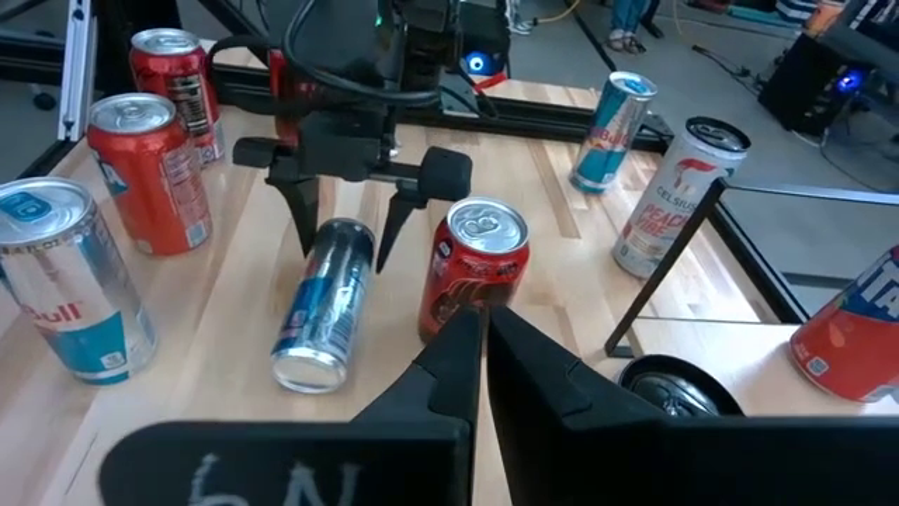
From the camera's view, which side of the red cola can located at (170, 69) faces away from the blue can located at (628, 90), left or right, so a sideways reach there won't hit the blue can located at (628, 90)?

left

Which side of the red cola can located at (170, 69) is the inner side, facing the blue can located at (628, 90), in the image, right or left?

right

